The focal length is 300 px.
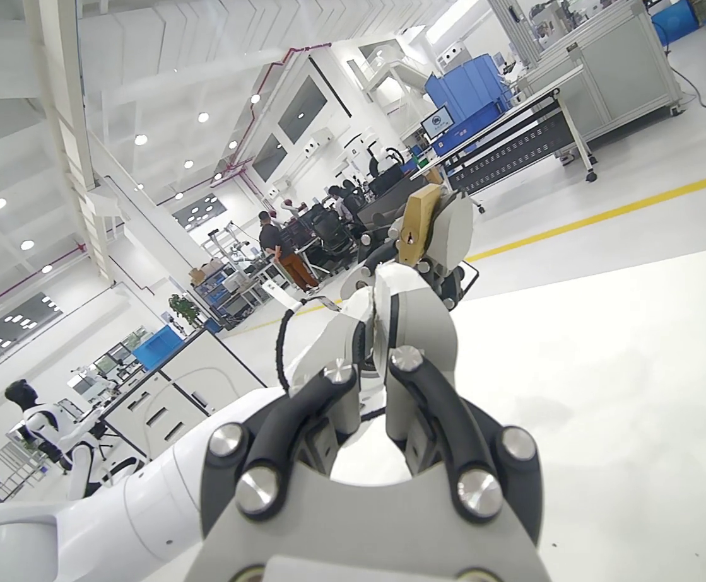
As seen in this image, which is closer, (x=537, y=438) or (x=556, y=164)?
(x=537, y=438)

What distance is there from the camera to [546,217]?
7.265ft

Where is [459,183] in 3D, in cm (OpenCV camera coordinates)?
(102.3, -100.9, 275.7)

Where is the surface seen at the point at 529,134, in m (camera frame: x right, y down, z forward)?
(1.404, -1.239, 2.263)

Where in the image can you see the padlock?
(418, 222)

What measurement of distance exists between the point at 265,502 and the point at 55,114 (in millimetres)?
5121

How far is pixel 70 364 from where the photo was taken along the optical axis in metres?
4.916

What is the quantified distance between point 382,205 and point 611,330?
3.489m

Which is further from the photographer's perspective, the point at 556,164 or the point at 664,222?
the point at 556,164

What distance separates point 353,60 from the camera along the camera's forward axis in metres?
5.297

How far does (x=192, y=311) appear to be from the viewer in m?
5.442

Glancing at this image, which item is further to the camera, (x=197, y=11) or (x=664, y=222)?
(x=197, y=11)

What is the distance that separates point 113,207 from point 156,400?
3.990 meters

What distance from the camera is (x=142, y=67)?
3.482m

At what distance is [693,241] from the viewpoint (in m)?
1.190

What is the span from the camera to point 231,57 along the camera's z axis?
4.290 metres

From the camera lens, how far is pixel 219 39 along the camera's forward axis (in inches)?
151.69

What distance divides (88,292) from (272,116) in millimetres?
4863
